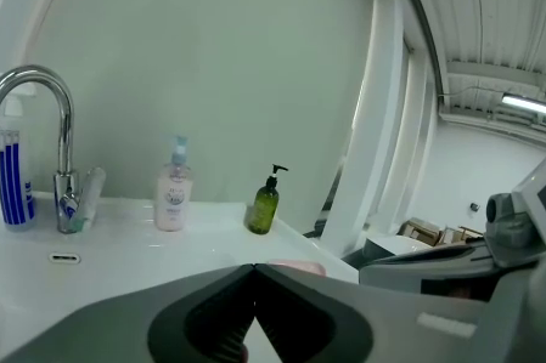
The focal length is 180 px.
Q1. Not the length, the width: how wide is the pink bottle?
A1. 0.067 metres

